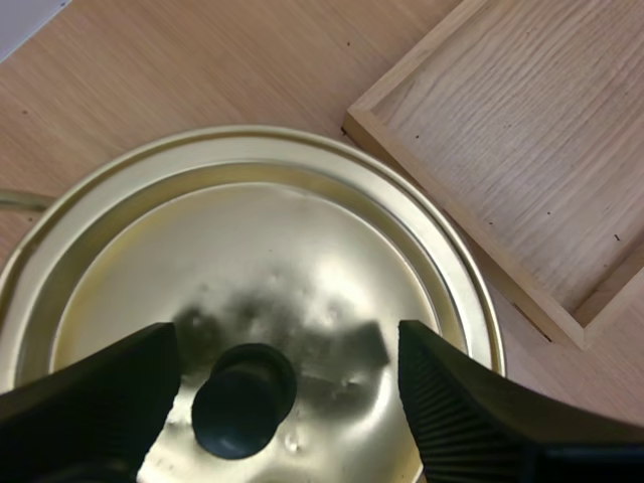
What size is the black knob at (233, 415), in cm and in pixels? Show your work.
Actual span ≈ 3.8 cm
Edges: (209, 452), (277, 351)
Span in pixels = √((277 - 209)² + (452 - 351)²) = 122 px
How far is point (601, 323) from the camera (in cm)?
18.5
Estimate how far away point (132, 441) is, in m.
0.10
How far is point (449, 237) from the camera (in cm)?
13.5
